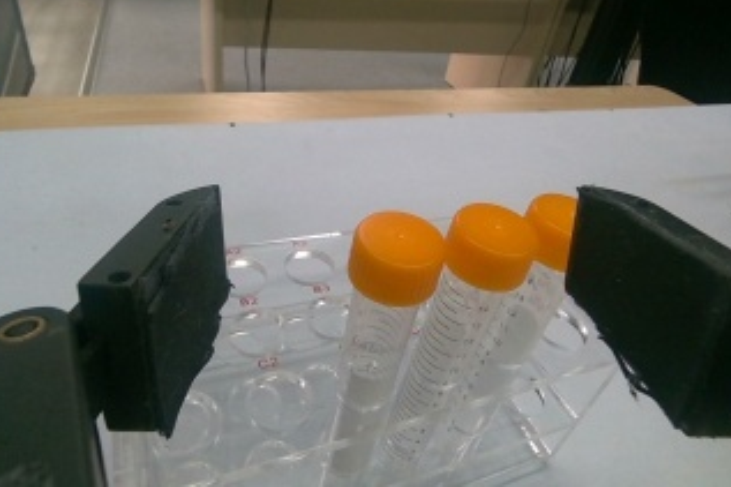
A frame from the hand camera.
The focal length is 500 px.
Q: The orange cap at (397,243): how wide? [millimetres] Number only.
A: 20
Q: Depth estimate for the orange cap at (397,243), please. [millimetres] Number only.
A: 109
